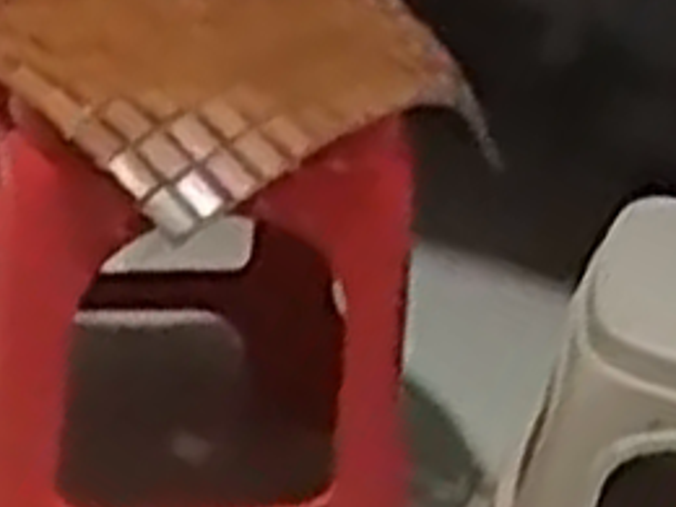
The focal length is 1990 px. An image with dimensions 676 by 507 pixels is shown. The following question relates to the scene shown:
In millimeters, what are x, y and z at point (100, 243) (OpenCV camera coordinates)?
(-142, -7, 1190)

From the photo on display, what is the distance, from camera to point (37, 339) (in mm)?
1268

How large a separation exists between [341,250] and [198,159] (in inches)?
4.76

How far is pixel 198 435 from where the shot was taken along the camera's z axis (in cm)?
163.8

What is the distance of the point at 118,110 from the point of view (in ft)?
3.765

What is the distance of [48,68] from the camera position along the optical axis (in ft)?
3.796

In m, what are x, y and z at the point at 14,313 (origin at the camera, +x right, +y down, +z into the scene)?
(-0.208, 0.038, 1.272)

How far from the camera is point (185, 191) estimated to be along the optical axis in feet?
3.804

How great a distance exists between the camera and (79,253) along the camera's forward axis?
121.5cm

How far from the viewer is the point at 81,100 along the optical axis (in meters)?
1.128

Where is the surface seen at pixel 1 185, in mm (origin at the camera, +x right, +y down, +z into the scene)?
(-210, -43, 1232)

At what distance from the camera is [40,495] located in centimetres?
129.8

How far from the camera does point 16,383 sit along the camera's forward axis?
4.237 feet
